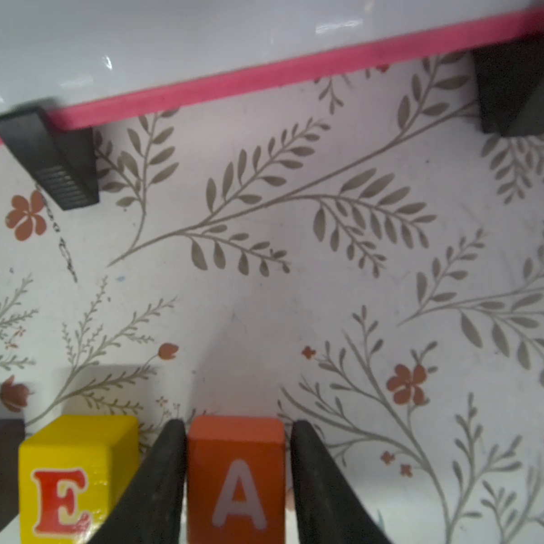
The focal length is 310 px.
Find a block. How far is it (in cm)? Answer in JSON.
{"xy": [234, 446], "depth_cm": 8.9}
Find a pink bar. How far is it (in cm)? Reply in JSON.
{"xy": [506, 27], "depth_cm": 7.8}
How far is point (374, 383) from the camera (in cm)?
10.1
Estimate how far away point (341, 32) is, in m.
0.077
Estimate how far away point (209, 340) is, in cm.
10.5
